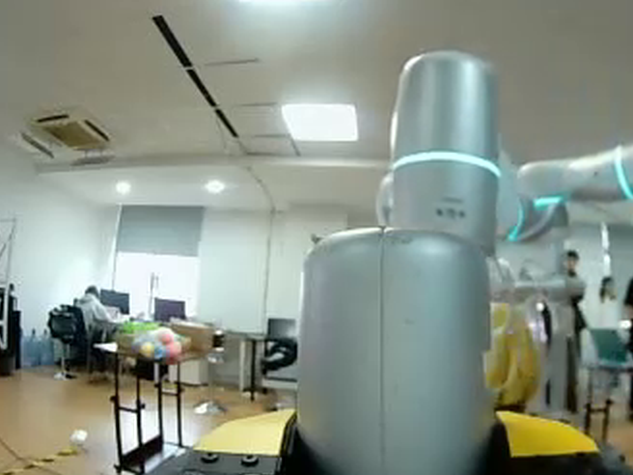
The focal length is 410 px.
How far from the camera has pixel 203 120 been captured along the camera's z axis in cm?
353.6

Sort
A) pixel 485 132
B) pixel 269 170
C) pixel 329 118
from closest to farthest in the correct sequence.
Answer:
pixel 485 132 < pixel 329 118 < pixel 269 170

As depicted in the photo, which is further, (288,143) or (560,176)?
(288,143)

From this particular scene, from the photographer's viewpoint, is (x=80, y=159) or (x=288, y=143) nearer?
(x=288, y=143)

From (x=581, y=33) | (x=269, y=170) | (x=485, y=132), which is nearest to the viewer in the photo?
(x=485, y=132)

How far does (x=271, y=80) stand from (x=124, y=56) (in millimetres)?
1134

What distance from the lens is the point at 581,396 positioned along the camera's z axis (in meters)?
2.089

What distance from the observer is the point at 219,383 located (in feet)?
15.825

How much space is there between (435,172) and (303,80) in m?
2.764

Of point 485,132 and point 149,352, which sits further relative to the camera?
point 149,352

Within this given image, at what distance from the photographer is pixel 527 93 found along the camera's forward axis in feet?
8.503

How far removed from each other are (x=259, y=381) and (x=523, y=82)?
4222mm

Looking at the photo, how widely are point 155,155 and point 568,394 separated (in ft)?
14.681

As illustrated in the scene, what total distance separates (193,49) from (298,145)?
168.8cm

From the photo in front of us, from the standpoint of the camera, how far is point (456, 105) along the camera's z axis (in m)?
0.320

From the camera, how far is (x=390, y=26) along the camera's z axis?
2175mm

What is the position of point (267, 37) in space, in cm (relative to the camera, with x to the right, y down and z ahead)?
(-36.2, -125.4, 237.6)

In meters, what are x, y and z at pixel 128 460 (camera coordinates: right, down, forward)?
(-1.150, 1.236, 1.923)

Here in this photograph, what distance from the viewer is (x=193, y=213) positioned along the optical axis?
17.450 ft

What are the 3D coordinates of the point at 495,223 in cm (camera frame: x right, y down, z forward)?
(14.8, -1.2, 31.8)

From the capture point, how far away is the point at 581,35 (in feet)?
6.119

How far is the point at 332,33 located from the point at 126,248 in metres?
4.331

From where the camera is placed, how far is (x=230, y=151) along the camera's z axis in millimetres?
4202
